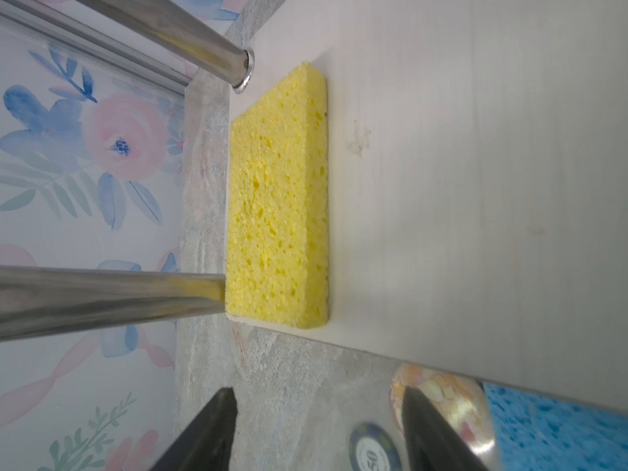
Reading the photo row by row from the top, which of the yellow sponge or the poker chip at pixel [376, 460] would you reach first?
the yellow sponge

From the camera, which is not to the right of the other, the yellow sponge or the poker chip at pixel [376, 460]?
the yellow sponge

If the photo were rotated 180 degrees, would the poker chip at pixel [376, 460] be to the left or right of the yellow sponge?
left

